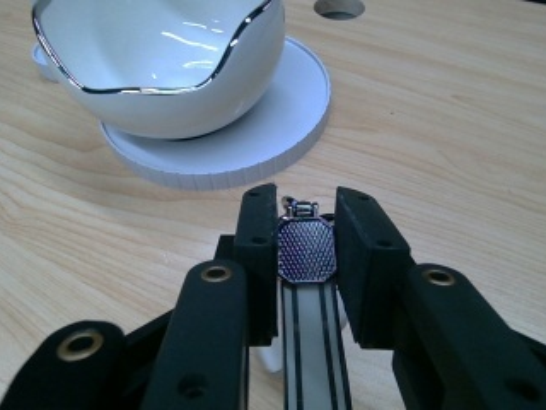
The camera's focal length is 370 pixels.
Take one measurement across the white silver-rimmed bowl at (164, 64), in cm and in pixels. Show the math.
Physical span ≈ 11.4 cm
Edges: (53, 69), (273, 69)
Apparent span = 273 − 53 = 220 px
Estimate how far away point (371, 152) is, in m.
0.248
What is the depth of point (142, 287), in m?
0.197
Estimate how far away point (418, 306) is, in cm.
6.6
